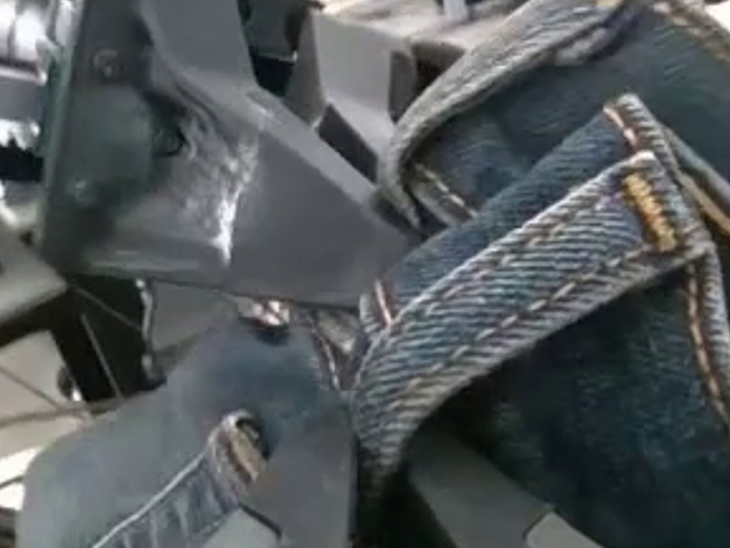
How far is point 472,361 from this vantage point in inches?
3.65

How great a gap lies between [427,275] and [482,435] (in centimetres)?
2.1

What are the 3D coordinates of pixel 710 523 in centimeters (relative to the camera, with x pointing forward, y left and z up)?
(10.0, -4.1, -3.0)

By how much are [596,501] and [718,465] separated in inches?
0.56

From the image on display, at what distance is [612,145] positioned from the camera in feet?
0.324

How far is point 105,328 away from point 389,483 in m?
0.887

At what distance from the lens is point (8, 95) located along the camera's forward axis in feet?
0.562

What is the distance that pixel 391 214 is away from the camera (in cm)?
13.5

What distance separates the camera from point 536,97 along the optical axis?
4.54 inches

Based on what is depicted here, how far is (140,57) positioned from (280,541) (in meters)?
0.125

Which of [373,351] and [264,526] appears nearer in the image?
[264,526]

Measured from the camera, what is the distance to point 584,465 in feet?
0.329

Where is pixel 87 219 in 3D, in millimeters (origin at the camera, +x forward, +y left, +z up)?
(172, 60, 12)

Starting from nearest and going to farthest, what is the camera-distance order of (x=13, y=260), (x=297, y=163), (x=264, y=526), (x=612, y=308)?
(x=264, y=526), (x=612, y=308), (x=297, y=163), (x=13, y=260)

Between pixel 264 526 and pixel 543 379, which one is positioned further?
pixel 543 379

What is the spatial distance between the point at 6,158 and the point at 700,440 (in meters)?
0.155

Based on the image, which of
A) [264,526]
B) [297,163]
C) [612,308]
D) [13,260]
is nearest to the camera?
[264,526]

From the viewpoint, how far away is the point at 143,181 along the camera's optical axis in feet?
0.568

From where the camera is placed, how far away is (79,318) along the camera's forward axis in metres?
0.925

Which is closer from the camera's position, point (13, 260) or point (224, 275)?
point (224, 275)

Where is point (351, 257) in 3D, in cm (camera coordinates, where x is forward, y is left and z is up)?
(13.8, 0.3, 0.3)

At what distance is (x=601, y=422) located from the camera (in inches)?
3.89

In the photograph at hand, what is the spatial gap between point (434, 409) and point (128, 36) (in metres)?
0.108
